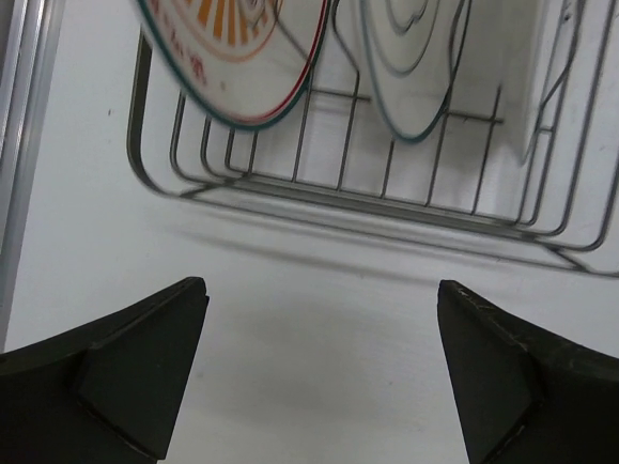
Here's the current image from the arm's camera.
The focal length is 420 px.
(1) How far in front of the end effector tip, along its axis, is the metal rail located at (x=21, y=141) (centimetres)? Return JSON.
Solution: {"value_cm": 17.5}
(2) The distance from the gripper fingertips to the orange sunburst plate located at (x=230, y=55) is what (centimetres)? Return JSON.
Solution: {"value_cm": 13.7}
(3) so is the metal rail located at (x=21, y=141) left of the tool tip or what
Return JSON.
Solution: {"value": true}
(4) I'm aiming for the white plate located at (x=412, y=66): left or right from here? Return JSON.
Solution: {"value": "right"}
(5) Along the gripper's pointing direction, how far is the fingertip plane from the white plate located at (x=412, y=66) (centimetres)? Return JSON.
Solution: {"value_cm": 14.4}
